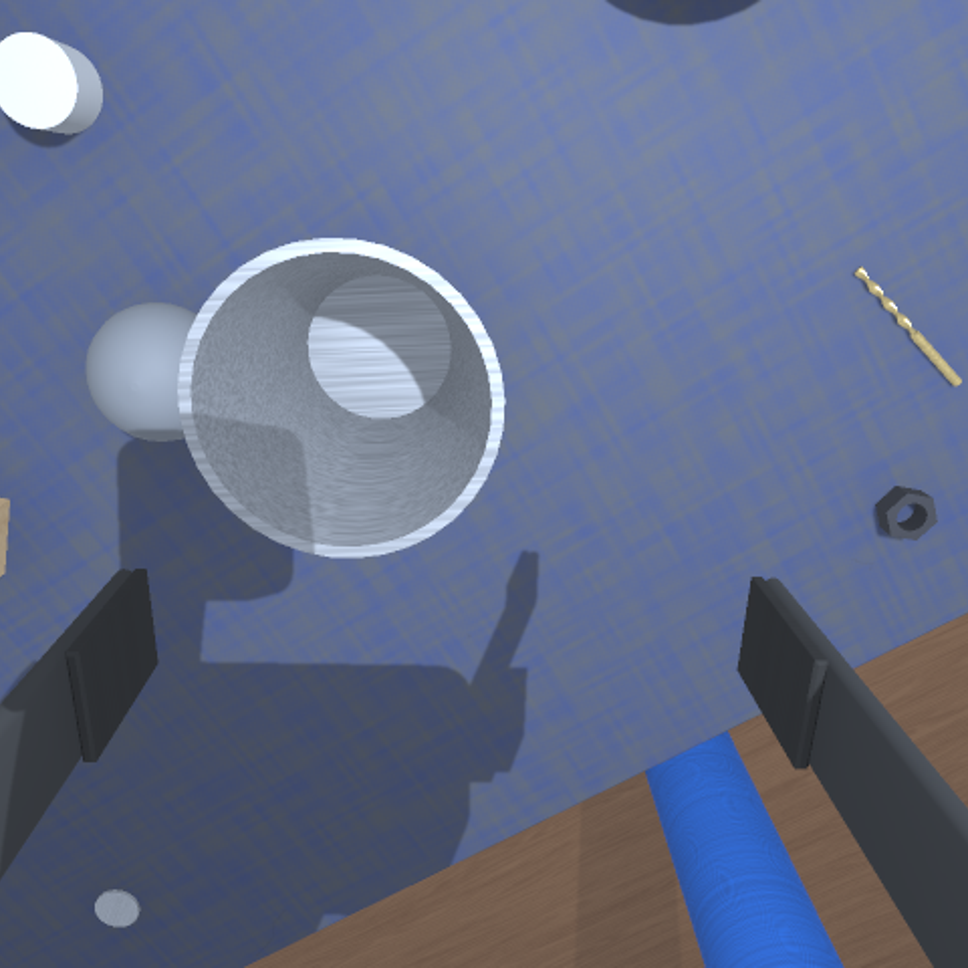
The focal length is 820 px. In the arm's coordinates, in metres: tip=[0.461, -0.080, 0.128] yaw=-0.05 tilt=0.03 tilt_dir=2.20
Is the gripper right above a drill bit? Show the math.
Drill bit: at (912, 331)
Going straight down, the gripper lands at: (456, 487)
Gap right in the picture ≈ 0.148 m
Gap up in the picture ≈ 0.029 m
Picture right, in the arm's axes = (cos(yaw), sin(yaw)) = (cos(-0.05), sin(-0.05)) = (0.999, -0.050)
Picture up, in the arm's axes = (-sin(yaw), cos(yaw)) = (0.050, 0.999)
Move = gap right × picture right + gap up × picture up = 0.148 × (0.999, -0.050) + 0.029 × (0.050, 0.999) = (0.149, 0.022) m
Goal = tip + move = (0.461, -0.080) + (0.149, 0.022) = (0.610, -0.058) m
Length of the move = √(0.149² + 0.022²) = 0.151 m
Lined up (within 0.02 m)? 0.151 ≥ 0.02, so no
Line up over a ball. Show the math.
Ball: at (140, 370)
Going straight down, the gripper lands at: (456, 487)
Gap right in the picture ≈ -0.091 m
Gap up in the picture ≈ 0.019 m
Picture right, in the arm's axes = (cos(yaw), sin(yaw)) = (cos(-0.05), sin(-0.05)) = (0.999, -0.050)
Picture up, in the arm's axes = (-sin(yaw), cos(yaw)) = (0.050, 0.999)
Move = gap right × picture right + gap up × picture up = -0.091 × (0.999, -0.050) + 0.019 × (0.050, 0.999) = (-0.090, 0.024) m
Goal = tip + move = (0.461, -0.080) + (-0.090, 0.024) = (0.371, -0.056) m
Length of the move = √((-0.090)² + 0.024²) = 0.093 m
Lined up to begin with (within 0.02 m)? 0.093 ≥ 0.02, so no
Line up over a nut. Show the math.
Nut: at (914, 521)
Going straight down, the gripper lands at: (456, 487)
Gap right in the picture ≈ 0.161 m
Gap up in the picture ≈ -0.036 m
Picture right, in the arm's axes = (cos(yaw), sin(yaw)) = (cos(-0.05), sin(-0.05)) = (0.999, -0.050)
Picture up, in the arm's axes = (-sin(yaw), cos(yaw)) = (0.050, 0.999)
Move = gap right × picture right + gap up × picture up = 0.161 × (0.999, -0.050) + (-0.036) × (0.050, 0.999) = (0.159, -0.044) m
Goal = tip + move = (0.461, -0.080) + (0.159, -0.044) = (0.620, -0.124) m
Length of the move = √(0.159² + (-0.044)²) = 0.165 m
Lined up to begin with (within 0.02 m)? 0.165 ≥ 0.02, so no
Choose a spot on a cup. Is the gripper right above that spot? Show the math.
Cup: at (341, 398)
Going straight down, the gripper lands at: (456, 487)
Gap right in the picture ≈ -0.039 m
Gap up in the picture ≈ 0.004 m
Picture right, in the arm's axes = (cos(yaw), sin(yaw)) = (cos(-0.05), sin(-0.05)) = (0.999, -0.050)
Picture up, in the arm's axes = (-sin(yaw), cos(yaw)) = (0.050, 0.999)
Move = gap right × picture right + gap up × picture up = -0.039 × (0.999, -0.050) + 0.004 × (0.050, 0.999) = (-0.039, 0.006) m
Goal = tip + move = (0.461, -0.080) + (-0.039, 0.006) = (0.422, -0.074) m
Length of the move = √((-0.039)² + 0.006²) = 0.039 m
Lined up (within 0.02 m)? 0.039 ≥ 0.02, so no
